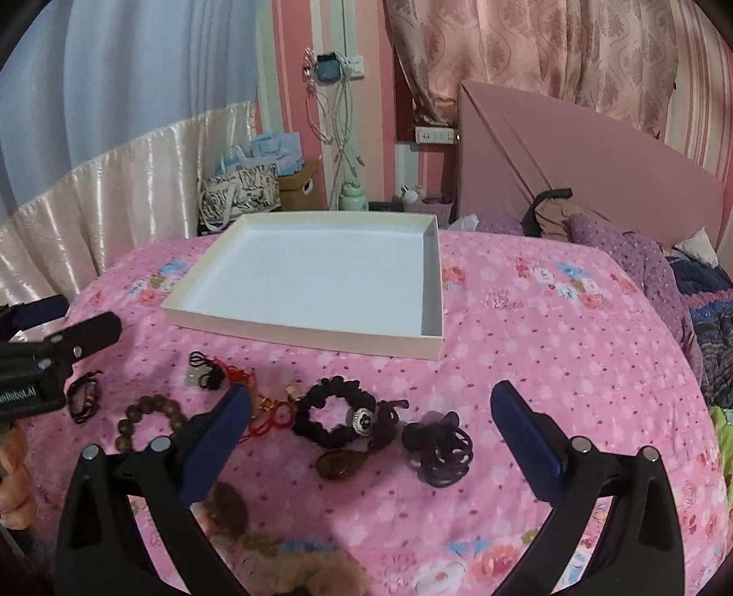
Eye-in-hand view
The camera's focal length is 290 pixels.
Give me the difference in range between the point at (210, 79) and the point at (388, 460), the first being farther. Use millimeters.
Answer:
around 385 mm
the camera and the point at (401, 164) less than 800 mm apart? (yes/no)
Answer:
no
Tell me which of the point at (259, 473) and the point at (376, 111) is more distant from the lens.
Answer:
the point at (376, 111)
